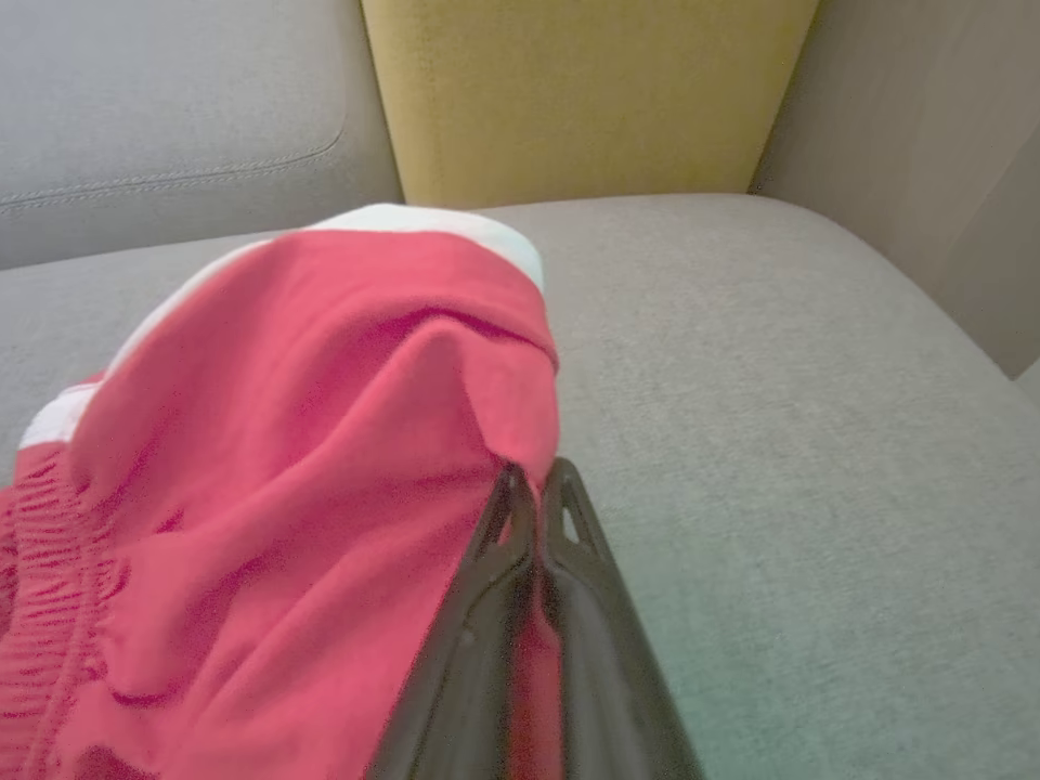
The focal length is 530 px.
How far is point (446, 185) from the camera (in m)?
0.406
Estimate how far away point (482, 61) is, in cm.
33.3
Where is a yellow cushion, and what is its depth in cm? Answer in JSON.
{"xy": [561, 99], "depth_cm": 35.7}
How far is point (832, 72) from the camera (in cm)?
38.2
